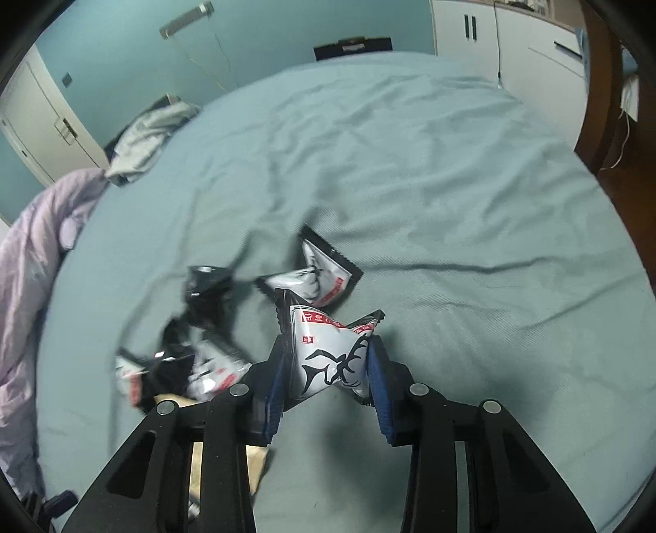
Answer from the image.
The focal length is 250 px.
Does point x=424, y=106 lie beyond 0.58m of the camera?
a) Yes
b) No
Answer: b
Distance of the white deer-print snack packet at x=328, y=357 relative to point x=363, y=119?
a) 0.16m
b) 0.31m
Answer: b
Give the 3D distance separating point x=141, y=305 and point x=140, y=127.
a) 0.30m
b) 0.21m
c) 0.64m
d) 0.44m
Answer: c
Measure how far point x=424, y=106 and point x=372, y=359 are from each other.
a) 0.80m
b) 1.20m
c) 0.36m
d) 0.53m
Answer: c
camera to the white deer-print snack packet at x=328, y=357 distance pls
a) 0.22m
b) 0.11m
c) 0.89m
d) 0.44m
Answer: b
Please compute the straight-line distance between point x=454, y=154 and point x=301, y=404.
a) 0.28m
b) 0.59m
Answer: a
